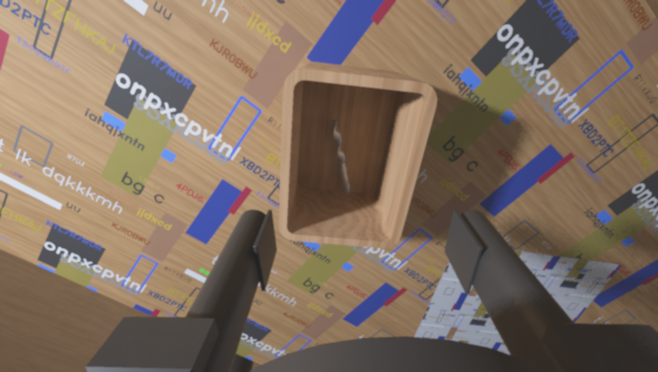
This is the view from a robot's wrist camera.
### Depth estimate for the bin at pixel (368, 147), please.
27.1 cm from the camera.

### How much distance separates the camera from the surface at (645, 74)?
Looks like 24.5 cm.

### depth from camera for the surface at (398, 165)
22.1 cm or so.

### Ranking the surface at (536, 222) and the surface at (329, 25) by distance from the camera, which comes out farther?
The surface at (536, 222) is farther.

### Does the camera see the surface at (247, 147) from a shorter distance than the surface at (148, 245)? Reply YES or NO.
YES

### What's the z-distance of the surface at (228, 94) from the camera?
Roughly 25.2 cm.

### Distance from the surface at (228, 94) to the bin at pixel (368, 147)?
My estimate is 13.7 cm.

